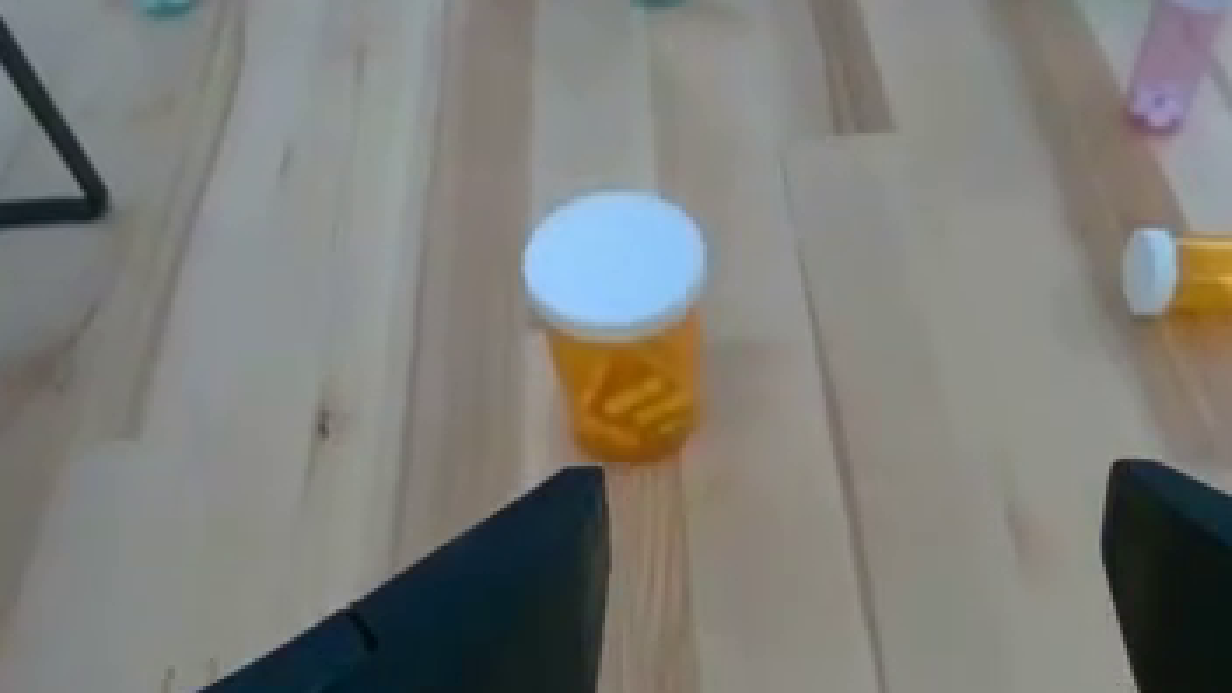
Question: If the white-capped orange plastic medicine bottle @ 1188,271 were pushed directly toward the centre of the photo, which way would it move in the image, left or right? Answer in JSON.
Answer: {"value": "left"}

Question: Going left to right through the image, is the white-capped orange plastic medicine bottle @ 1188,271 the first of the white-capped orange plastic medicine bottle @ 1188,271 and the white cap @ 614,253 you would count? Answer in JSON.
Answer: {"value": "no"}

